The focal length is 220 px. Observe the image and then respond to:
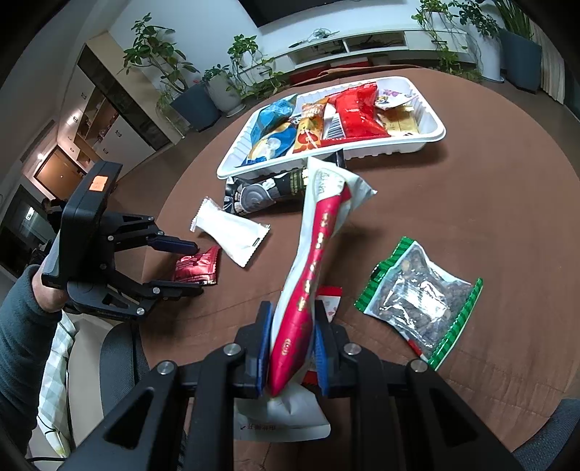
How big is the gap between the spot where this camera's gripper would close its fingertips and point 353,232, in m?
0.08

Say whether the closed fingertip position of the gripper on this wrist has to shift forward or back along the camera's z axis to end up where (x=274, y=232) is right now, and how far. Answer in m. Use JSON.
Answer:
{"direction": "forward", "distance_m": 0.068}

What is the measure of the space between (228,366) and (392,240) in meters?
0.13

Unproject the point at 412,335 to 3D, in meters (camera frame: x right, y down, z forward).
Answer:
(0.067, 0.047, 0.103)

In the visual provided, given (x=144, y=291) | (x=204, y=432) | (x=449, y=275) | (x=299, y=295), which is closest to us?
(x=204, y=432)

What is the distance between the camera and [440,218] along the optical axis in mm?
136

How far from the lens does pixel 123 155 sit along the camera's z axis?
255.2cm

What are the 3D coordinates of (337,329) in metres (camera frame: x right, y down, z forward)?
(0.020, 0.033, 0.088)

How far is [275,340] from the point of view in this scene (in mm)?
88

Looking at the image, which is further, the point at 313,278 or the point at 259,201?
the point at 259,201

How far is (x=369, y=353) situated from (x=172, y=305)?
206mm

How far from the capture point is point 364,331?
12.5 centimetres

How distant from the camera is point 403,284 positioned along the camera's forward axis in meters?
0.12

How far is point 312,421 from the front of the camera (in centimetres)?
7.6

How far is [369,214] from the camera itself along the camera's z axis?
16.5cm

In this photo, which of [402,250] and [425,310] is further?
[402,250]

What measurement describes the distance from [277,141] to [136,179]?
3178 mm

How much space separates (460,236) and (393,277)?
6.2 cm

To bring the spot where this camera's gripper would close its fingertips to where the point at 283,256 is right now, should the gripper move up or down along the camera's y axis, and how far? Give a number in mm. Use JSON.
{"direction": "up", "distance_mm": 32}

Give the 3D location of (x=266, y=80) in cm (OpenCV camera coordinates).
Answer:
(-20.3, -143.1, 146.4)

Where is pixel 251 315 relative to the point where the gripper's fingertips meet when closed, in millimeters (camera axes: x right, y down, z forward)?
(-30, 13, 33)

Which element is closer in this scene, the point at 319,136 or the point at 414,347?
the point at 414,347

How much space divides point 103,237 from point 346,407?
25.4 centimetres

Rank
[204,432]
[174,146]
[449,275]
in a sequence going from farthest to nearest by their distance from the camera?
[174,146] > [449,275] > [204,432]

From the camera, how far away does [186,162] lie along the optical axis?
5.737 ft

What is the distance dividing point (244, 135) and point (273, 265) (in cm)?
21.8

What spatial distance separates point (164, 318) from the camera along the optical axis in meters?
0.20
